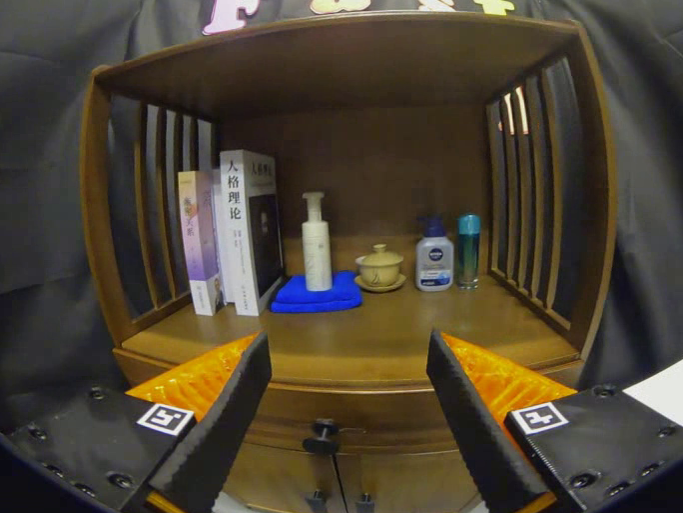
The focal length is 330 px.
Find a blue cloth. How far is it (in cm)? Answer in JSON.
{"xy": [296, 299], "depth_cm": 45.5}
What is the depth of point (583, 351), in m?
0.249
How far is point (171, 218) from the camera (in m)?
0.477
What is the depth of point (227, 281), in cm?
46.8
